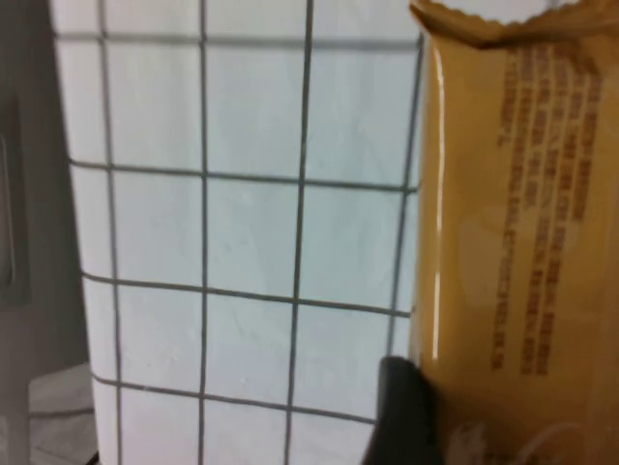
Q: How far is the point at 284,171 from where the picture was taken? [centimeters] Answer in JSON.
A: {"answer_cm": 23.2}
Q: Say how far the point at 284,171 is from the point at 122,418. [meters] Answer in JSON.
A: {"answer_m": 0.145}
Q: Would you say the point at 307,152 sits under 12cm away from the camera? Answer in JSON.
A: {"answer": false}
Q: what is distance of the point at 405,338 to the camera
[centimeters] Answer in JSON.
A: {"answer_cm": 24.0}
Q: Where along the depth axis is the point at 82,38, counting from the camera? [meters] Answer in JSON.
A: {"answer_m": 0.236}
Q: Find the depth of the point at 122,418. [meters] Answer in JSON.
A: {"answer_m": 0.281}
